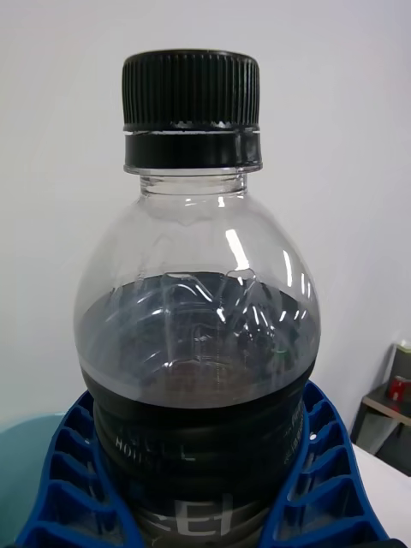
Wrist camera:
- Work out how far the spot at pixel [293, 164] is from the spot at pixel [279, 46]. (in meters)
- 0.162 m
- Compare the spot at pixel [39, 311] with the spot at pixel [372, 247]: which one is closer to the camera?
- The spot at pixel [39, 311]
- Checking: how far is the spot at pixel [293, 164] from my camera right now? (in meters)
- 0.532 m
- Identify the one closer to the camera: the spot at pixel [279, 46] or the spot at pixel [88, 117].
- The spot at pixel [88, 117]
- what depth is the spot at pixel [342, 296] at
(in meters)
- 0.811 m
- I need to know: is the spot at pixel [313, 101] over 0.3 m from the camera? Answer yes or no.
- Yes
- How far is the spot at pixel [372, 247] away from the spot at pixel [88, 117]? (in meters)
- 0.756 m
